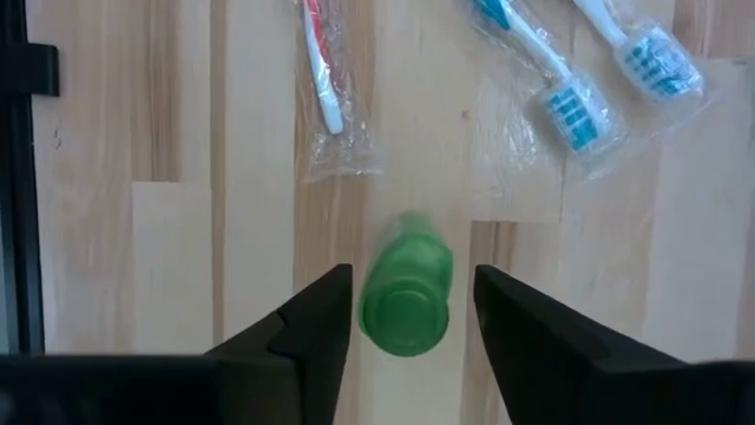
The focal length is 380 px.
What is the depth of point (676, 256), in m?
0.18
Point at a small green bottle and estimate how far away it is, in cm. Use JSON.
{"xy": [407, 285], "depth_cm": 9.3}
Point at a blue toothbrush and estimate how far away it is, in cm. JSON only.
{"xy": [651, 58], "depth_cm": 16.5}
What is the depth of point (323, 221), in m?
0.19
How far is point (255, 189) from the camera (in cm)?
19.0
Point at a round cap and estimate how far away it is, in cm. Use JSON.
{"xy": [405, 312], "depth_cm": 9.3}
